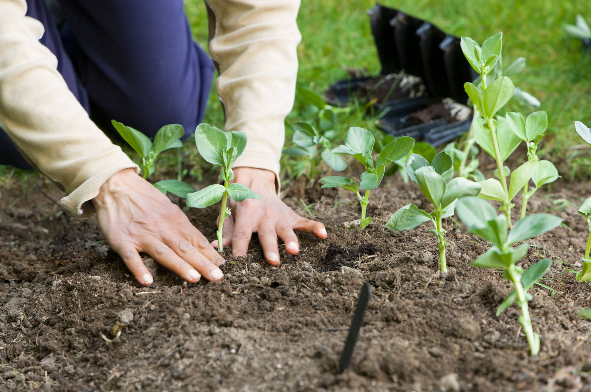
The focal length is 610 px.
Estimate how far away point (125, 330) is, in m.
0.672
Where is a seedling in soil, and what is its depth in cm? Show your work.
Position in the image: (495, 127)
Opposite edges: (473, 40), (511, 223)
Size in pixels = √((511 - 473)² + (223 - 40)²) = 187 px
Physical size ≈ 22.2 cm
Distance from the camera = focal length × physical size / size in pixels = 610 × 22.2 / 187 = 72.4 cm
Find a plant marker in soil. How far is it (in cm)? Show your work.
Position in the image: (355, 328)
Opposite edges: (340, 373), (368, 283)
Size in pixels = √((368 - 340)² + (373 - 283)²) = 94 px
Physical size ≈ 8.9 cm
Distance from the camera = focal length × physical size / size in pixels = 610 × 8.9 / 94 = 57.8 cm
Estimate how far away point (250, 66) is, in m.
0.936
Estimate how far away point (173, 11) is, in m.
1.078
